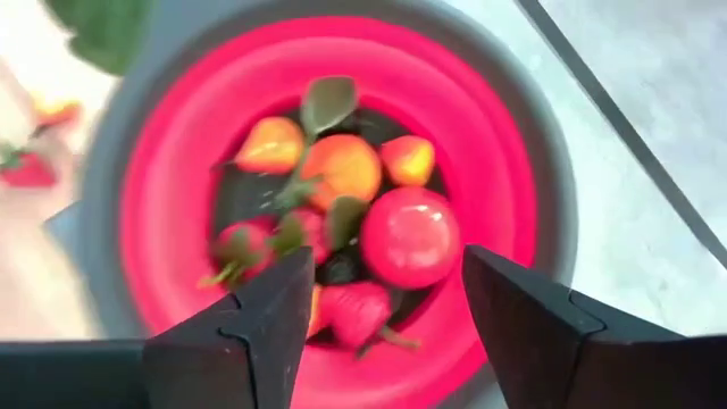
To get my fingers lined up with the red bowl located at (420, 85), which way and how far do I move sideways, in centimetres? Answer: About 2.0cm right, I think.
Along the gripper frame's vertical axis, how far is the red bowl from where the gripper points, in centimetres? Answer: It's 4.5cm up.
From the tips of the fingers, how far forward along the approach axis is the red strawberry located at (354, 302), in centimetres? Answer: Close to 6.1cm.
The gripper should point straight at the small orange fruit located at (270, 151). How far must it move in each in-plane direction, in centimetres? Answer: Adjust 5.8cm left and 1.2cm up.
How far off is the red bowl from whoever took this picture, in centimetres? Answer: 19.6cm from the camera.
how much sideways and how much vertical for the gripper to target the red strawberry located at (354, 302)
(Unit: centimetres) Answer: That's 1.4cm left and 5.7cm down.
